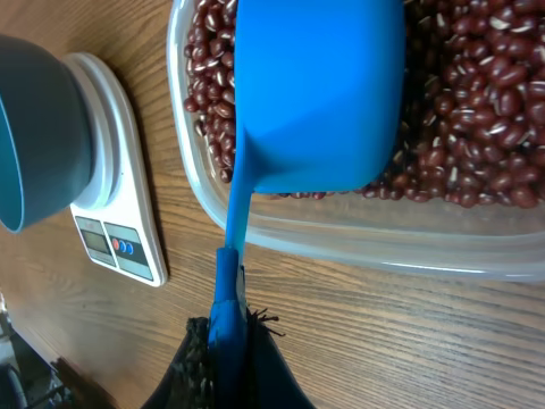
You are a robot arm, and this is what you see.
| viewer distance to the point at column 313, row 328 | 9.6 inches |
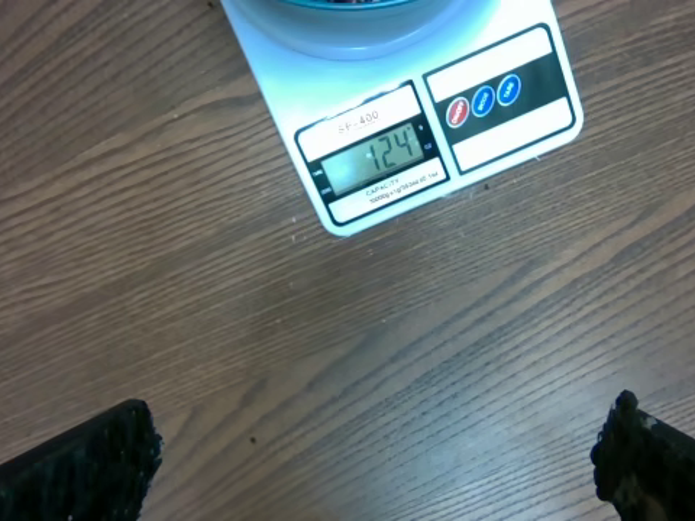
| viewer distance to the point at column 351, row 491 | 12.1 inches |
